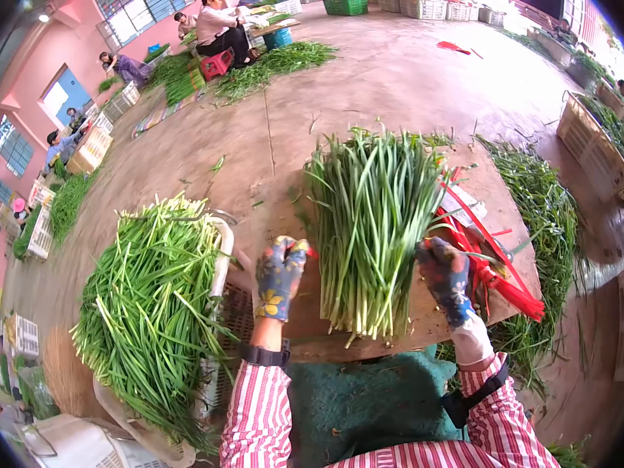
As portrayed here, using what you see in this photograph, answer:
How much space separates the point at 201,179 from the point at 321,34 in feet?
6.860

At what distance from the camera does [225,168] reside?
3.701 feet

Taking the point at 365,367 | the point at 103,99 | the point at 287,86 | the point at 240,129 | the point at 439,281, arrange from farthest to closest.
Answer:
the point at 103,99 → the point at 287,86 → the point at 240,129 → the point at 365,367 → the point at 439,281

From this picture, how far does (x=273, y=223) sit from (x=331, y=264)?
17.8cm

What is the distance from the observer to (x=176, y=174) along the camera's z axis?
1.224 meters

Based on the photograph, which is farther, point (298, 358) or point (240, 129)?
point (240, 129)

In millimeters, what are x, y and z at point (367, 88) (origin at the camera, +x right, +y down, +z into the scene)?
(343, -894, 1249)

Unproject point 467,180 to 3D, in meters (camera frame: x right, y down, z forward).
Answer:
(0.355, -0.123, 0.457)

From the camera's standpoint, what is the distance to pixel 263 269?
0.333m

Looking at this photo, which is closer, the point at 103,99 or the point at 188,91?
the point at 188,91

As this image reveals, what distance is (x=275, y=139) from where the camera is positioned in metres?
1.173

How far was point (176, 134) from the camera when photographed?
1.435 metres

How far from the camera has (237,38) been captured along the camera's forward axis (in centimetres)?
149.2

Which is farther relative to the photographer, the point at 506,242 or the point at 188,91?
the point at 188,91

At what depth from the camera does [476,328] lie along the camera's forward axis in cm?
26.0

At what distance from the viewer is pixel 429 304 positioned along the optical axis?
0.382 meters

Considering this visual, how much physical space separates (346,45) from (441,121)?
1.341 m

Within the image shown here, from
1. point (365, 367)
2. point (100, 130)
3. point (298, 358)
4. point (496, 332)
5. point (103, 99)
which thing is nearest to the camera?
point (365, 367)

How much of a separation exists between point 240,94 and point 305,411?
185.3 cm

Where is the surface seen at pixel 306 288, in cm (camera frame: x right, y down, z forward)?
(-1.1, 10.3, 44.5)

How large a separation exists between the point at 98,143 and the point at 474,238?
9.365ft

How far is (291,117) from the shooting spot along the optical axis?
1234 mm

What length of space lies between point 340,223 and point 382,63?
5.499 ft
